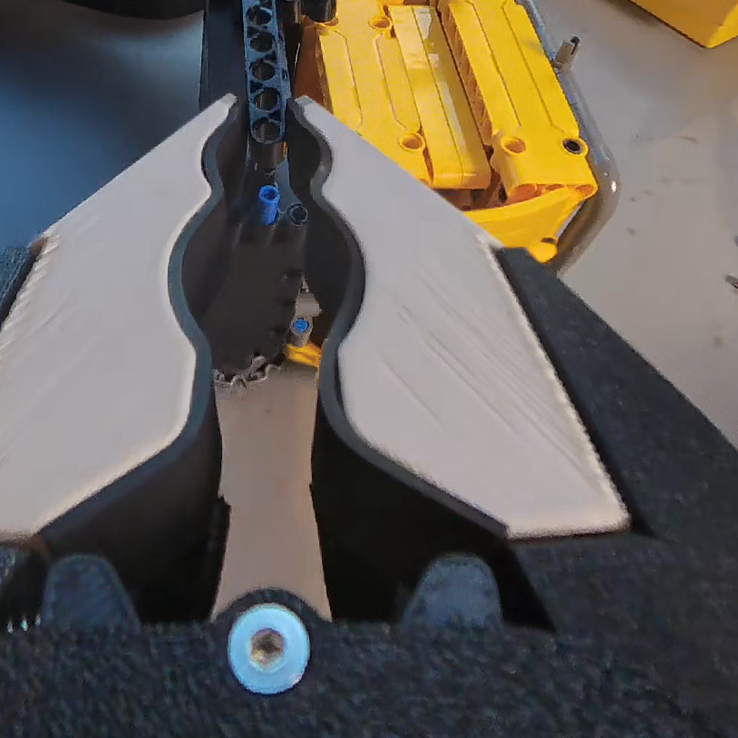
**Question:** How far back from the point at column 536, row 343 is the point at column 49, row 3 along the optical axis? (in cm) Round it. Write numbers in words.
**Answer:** twenty-five centimetres

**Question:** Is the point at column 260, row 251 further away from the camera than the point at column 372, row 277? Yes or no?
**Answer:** yes

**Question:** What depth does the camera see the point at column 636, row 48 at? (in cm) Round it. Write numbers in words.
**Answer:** thirty-nine centimetres

